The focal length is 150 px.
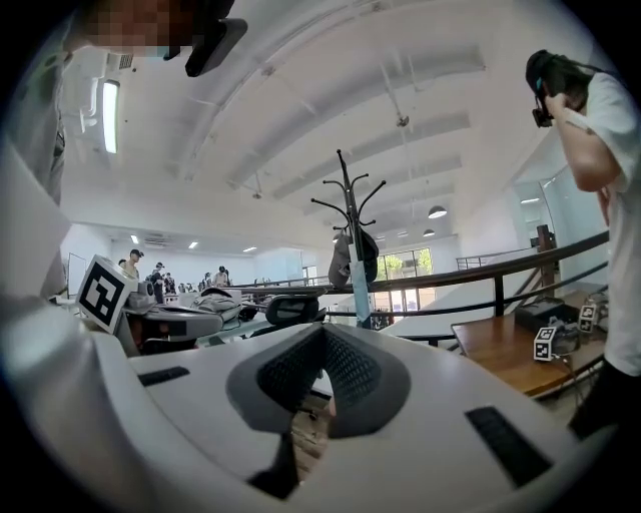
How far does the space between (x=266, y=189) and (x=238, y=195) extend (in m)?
0.833

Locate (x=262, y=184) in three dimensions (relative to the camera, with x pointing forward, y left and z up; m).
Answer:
(3.771, 1.639, 1.858)

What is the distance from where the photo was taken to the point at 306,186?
13.781 feet

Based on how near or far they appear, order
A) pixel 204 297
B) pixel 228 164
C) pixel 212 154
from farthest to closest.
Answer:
pixel 228 164
pixel 212 154
pixel 204 297

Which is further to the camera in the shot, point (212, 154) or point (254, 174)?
point (254, 174)

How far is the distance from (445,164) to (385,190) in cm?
193.9

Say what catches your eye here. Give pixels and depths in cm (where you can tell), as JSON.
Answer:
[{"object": "wooden table", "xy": [521, 347]}, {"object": "umbrella", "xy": [359, 285], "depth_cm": 63.2}]

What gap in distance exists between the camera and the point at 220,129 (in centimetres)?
181.2

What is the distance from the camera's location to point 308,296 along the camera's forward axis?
71.0cm

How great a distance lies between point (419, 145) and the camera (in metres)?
2.700

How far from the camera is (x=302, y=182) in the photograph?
403.7 cm

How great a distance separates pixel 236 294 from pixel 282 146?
2.848 m

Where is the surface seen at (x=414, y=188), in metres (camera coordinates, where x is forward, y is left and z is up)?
(4.174, -2.899, 2.034)

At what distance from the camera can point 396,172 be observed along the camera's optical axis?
369.3 centimetres

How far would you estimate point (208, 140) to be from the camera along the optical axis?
1892 millimetres

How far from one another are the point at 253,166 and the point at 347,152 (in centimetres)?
217.7

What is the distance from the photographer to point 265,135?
2.305 meters

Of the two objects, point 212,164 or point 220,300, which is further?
point 212,164
